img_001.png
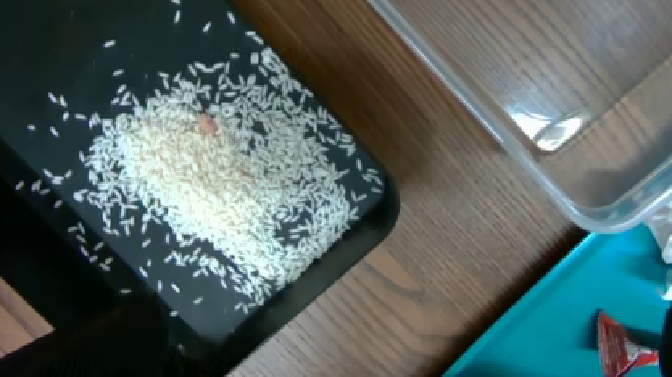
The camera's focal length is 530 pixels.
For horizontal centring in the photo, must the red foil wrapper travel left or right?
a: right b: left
b
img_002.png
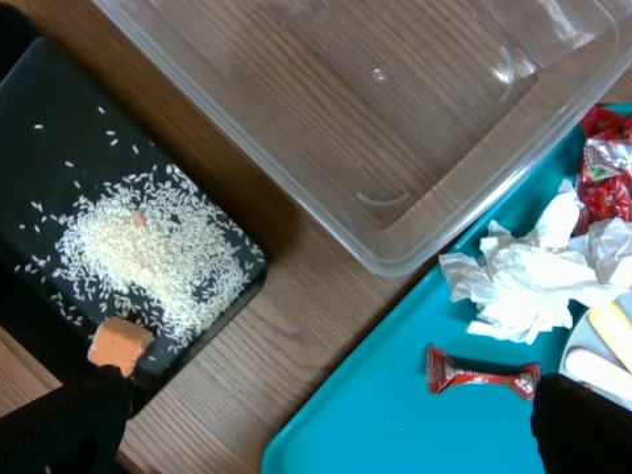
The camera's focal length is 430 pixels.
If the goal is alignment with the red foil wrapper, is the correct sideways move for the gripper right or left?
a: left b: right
b
